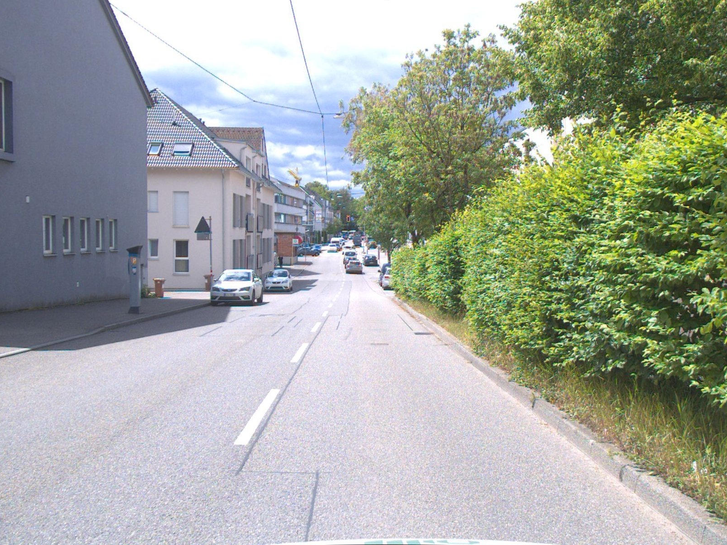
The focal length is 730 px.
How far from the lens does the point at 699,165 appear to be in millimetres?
4912

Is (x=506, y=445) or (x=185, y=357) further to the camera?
(x=185, y=357)

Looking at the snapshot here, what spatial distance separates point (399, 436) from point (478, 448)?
31.8 inches

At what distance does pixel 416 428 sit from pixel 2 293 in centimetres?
1726

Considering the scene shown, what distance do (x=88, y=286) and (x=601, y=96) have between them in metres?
22.1

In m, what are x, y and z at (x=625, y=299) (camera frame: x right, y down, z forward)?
(2.15, 0.21, 5.97)

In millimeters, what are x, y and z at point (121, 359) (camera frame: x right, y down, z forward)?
(-4162, 1421, 12750)

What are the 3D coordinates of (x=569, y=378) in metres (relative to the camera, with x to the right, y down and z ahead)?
(2.16, 1.06, 7.65)

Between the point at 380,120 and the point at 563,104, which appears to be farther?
the point at 380,120

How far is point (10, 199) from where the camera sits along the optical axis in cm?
2126

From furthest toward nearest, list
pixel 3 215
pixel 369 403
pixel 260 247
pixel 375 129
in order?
pixel 260 247
pixel 375 129
pixel 3 215
pixel 369 403

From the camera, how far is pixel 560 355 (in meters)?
8.06

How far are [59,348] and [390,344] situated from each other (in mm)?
6567

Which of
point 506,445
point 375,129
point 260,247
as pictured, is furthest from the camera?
point 260,247

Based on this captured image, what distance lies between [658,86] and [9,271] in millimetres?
18252

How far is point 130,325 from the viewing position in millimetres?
19780

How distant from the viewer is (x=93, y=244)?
28.0 metres

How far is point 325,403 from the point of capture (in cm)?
852

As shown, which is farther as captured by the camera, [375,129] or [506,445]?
[375,129]

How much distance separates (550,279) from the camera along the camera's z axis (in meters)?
7.98

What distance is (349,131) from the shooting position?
3275 centimetres

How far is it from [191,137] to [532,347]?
43.0 m

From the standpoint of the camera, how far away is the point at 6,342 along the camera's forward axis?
15.0m
